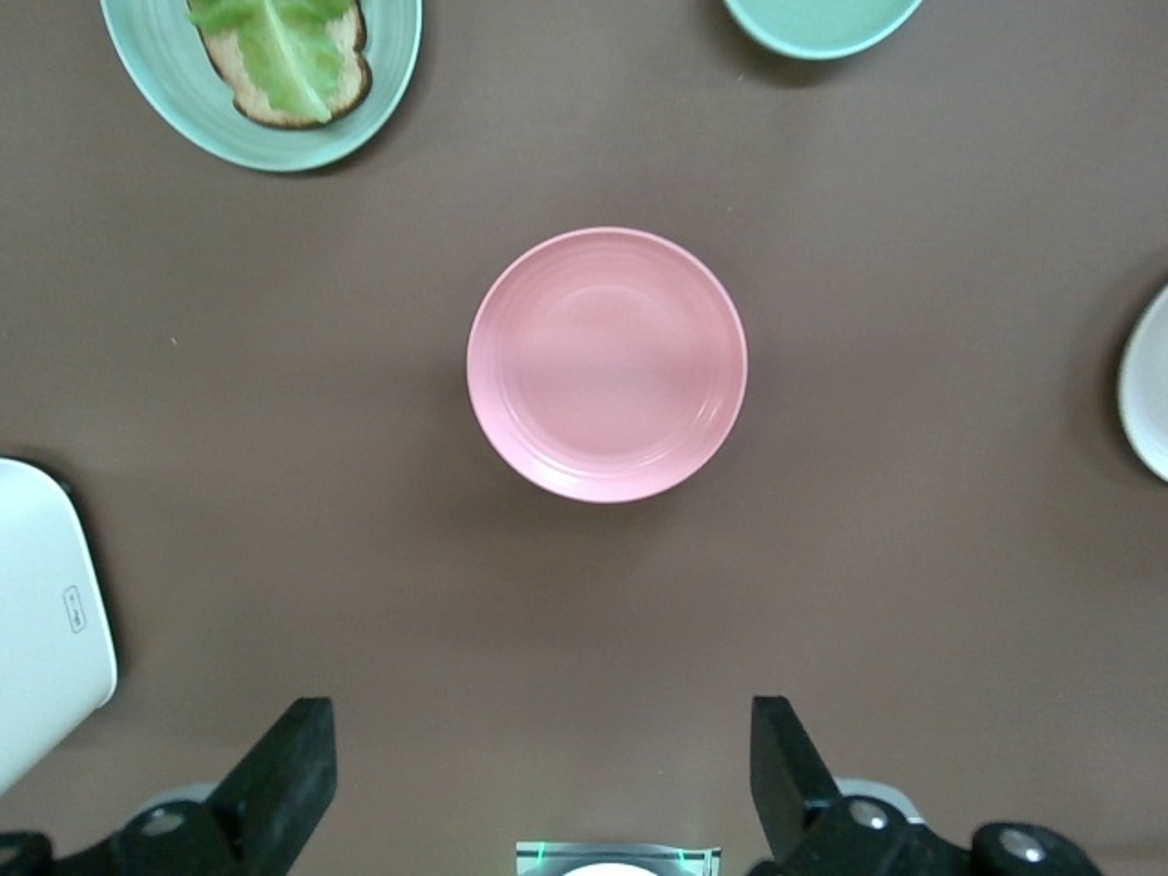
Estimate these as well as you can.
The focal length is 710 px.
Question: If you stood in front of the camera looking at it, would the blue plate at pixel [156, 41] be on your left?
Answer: no

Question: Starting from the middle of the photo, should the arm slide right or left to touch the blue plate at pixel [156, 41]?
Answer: left

